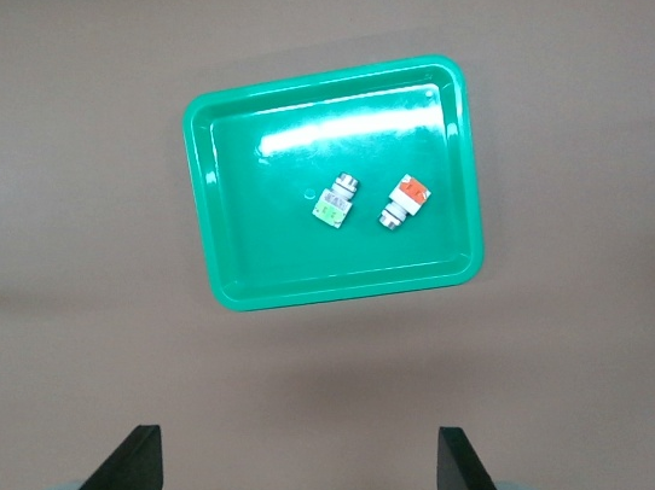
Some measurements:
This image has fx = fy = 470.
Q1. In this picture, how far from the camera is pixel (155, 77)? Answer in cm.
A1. About 58.3 cm.

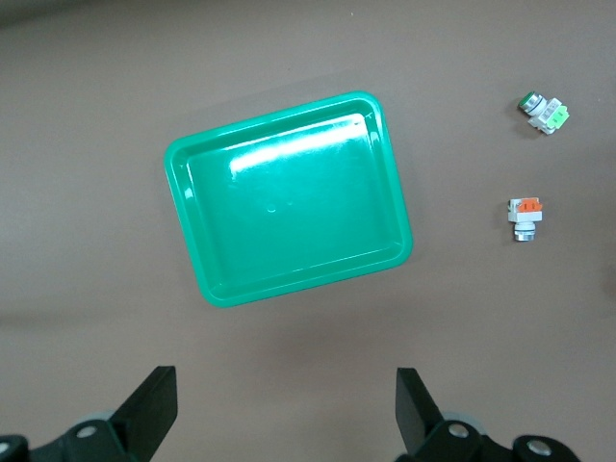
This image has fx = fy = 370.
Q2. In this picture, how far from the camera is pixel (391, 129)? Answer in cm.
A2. About 56.3 cm.

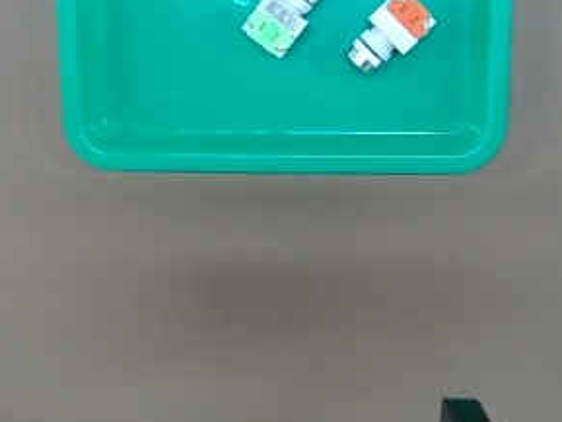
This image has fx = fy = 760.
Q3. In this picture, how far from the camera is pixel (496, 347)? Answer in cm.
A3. About 62.0 cm.

